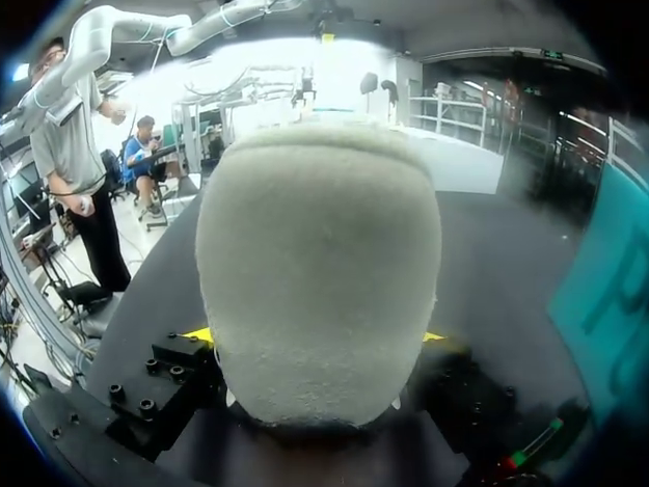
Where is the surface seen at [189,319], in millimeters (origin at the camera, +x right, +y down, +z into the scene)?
(-100, 56, 134)

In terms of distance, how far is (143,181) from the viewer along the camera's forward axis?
1872 millimetres

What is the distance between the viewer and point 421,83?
3630 mm

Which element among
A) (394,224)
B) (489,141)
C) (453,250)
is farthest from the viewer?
(489,141)

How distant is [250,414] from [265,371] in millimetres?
31

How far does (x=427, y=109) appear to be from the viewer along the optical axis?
3681mm

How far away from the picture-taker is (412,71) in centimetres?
347.1

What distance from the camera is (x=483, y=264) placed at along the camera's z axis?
0.627 feet

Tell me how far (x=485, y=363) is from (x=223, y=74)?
6.738 feet

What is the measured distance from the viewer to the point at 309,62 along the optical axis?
4.020ft

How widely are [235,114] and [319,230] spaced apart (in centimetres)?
406.1

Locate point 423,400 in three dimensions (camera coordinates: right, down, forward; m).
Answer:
(0.038, 0.060, 0.062)

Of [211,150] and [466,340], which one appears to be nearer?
[466,340]

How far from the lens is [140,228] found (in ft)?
5.943

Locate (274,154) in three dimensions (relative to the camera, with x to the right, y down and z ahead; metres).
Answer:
(-0.011, -0.019, 0.043)

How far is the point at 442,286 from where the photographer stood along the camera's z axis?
0.549ft

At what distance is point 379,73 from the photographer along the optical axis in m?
3.455

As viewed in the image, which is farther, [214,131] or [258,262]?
[214,131]

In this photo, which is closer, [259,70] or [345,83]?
[259,70]

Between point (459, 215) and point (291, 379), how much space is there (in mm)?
332

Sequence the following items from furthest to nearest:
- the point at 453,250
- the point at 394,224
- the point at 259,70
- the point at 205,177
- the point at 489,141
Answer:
the point at 489,141 → the point at 205,177 → the point at 259,70 → the point at 453,250 → the point at 394,224

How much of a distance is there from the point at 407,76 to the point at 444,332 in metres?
5.349

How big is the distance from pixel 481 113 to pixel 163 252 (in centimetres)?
431.4
